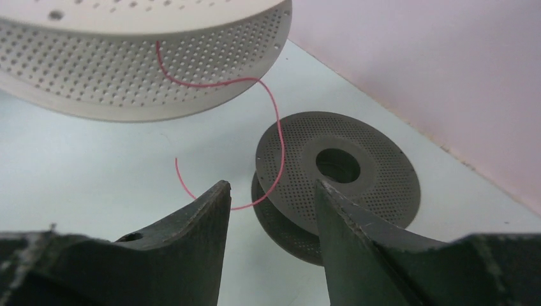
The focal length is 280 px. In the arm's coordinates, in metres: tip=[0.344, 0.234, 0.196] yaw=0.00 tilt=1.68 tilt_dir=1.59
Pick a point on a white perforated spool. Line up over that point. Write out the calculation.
White perforated spool: pixel (88, 76)
Spot straight below the gripper: (244, 298)
Error right in the image: about -0.093 m
Error up in the image: about 0.021 m
Image right, in the arm's axes = (cos(yaw), sin(yaw)) = (cos(0.00), sin(0.00)) = (1.000, 0.000)
Image up, in the arm's axes = (-sin(yaw), cos(yaw)) = (0.000, 1.000)
Move = error right * image right + error up * image up = -0.093 * (1.000, 0.000) + 0.021 * (0.000, 1.000) = (-0.093, 0.021) m
Goal = tip + move = (0.344, 0.234) + (-0.093, 0.021) = (0.251, 0.255) m
Distance to move = sqrt((-0.093)^2 + 0.021^2) = 0.095 m
Lined up to begin with (within 0.02 m)? 0.095 >= 0.02, so no
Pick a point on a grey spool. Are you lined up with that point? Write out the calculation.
Grey spool: pixel (340, 152)
Spot straight below the gripper: (244, 298)
Error right in the image: about 0.104 m
Error up in the image: about 0.155 m
Image right, in the arm's axes = (cos(yaw), sin(yaw)) = (cos(0.00), sin(0.00)) = (1.000, 0.000)
Image up, in the arm's axes = (-sin(yaw), cos(yaw)) = (0.000, 1.000)
Move = error right * image right + error up * image up = 0.104 * (1.000, 0.000) + 0.155 * (0.000, 1.000) = (0.104, 0.155) m
Goal = tip + move = (0.344, 0.234) + (0.104, 0.155) = (0.448, 0.389) m
Distance to move = sqrt(0.104^2 + 0.155^2) = 0.187 m
Lined up (within 0.02 m)? 0.187 >= 0.02, so no
